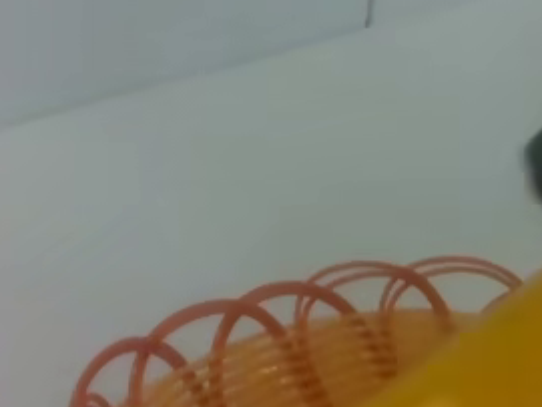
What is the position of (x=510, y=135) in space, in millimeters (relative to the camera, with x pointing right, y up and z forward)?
(112, 32, 572)

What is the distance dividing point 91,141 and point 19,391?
0.185 metres

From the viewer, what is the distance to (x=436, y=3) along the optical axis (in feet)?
2.435

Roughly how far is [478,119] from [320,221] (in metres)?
0.144

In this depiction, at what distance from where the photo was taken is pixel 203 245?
0.451m

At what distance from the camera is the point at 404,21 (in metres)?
0.719

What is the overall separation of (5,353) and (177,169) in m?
0.148

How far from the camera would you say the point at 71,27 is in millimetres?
531

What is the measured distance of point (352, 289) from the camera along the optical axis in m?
0.427

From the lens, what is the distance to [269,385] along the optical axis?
318 millimetres

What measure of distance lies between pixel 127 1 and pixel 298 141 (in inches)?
3.93

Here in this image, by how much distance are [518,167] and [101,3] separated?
0.197m

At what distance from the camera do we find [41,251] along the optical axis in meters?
0.439

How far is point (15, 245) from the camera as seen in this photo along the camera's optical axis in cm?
44.1

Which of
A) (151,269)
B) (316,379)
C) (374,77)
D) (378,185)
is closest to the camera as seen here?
(316,379)

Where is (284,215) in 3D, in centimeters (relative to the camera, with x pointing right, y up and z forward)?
(0.5, -0.5, 47.8)

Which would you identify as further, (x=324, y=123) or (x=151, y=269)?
(x=324, y=123)

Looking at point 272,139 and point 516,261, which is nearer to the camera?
point 516,261

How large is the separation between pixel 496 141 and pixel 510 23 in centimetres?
19.0

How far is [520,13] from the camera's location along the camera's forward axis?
752 millimetres

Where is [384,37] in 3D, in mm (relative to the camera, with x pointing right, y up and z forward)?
(64, 94, 689)

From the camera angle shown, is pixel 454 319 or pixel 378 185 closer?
pixel 454 319

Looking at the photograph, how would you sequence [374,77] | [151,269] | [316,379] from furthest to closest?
[374,77] → [151,269] → [316,379]
